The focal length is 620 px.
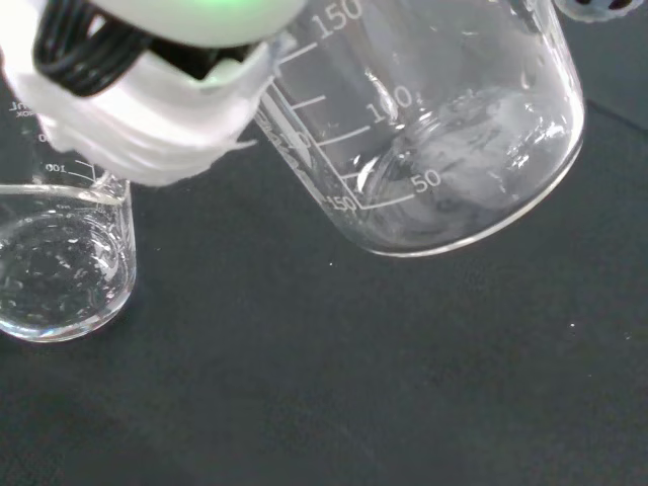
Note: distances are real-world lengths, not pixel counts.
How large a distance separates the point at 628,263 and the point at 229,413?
0.240 meters

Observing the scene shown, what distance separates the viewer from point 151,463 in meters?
0.234

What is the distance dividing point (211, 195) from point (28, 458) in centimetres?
14.4

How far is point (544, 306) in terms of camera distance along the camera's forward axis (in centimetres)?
32.1

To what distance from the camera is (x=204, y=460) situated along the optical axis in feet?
0.783

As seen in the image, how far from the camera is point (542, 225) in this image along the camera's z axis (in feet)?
1.168

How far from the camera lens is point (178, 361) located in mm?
260

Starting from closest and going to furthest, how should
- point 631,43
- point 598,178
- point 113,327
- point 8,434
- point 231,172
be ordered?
point 8,434 < point 113,327 < point 231,172 < point 598,178 < point 631,43

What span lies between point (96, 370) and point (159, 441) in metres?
0.039

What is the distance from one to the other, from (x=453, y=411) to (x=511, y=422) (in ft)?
0.090

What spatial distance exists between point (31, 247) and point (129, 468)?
0.103 metres

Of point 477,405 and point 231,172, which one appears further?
point 231,172

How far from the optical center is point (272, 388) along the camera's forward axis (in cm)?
26.2

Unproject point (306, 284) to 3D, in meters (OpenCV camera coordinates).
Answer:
(-0.010, 0.019, 0.296)

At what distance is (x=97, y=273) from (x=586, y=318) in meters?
0.240

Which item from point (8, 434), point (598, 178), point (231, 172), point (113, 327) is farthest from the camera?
point (598, 178)

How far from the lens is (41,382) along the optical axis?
24.3 cm

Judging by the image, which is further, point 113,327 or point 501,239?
point 501,239

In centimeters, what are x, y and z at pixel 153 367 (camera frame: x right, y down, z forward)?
(-7.1, 5.1, 25.6)

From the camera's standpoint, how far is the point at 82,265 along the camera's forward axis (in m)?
0.267

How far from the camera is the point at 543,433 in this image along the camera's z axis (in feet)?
0.911

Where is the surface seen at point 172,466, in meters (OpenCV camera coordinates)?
(-0.058, 0.084, 0.235)

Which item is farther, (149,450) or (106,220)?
(106,220)
